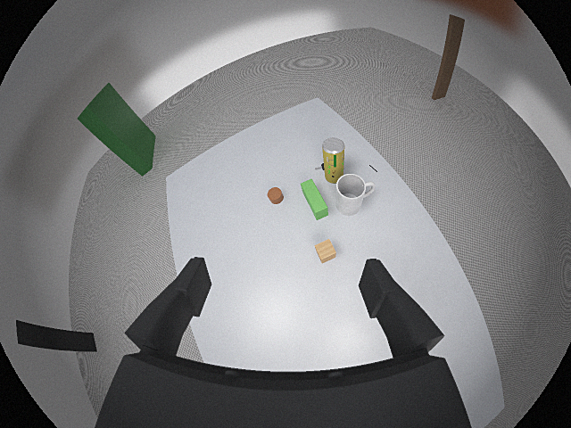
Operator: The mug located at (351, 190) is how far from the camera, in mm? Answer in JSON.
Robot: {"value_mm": 484}
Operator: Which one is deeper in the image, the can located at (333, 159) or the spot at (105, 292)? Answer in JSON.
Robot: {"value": "spot at (105, 292)"}
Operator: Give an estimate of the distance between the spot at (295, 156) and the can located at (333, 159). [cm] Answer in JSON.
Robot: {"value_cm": 19.4}
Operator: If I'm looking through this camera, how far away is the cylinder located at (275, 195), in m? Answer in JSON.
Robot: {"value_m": 0.524}
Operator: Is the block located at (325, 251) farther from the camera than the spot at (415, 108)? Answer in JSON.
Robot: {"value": false}
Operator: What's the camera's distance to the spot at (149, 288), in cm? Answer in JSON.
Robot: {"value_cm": 147.6}
